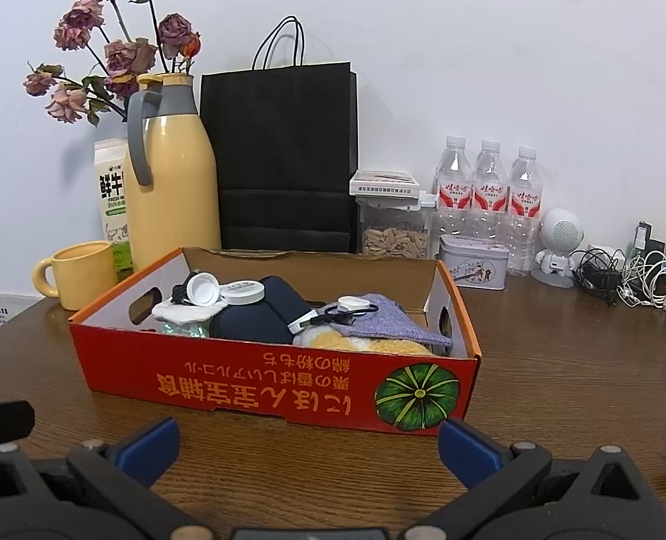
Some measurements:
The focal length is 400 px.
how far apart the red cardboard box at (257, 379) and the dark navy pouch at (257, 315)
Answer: 8.4 cm
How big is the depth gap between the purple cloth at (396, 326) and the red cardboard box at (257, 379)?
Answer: 5.0 cm
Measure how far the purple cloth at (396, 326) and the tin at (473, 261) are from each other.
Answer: 30.1 cm
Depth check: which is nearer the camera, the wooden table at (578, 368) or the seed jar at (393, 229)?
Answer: The wooden table
